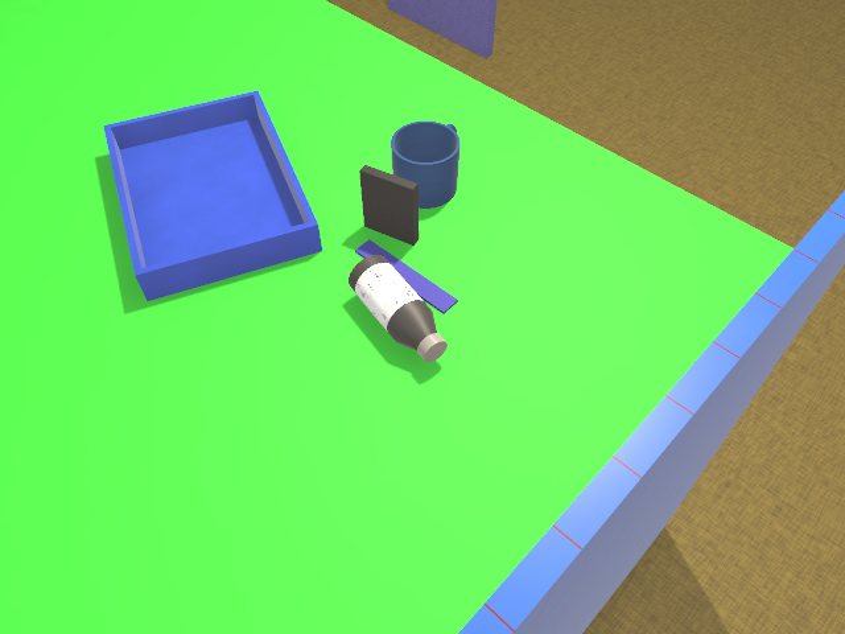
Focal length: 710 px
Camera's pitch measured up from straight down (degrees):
38
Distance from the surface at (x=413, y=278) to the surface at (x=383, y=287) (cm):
8
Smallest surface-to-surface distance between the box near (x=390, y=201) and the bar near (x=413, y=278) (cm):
2
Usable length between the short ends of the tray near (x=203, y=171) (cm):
27
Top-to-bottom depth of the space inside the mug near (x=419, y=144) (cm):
7
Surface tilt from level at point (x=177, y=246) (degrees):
0
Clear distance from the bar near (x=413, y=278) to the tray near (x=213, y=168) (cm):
4
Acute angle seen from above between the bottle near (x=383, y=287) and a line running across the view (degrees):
55
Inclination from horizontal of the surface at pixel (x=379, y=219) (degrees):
90
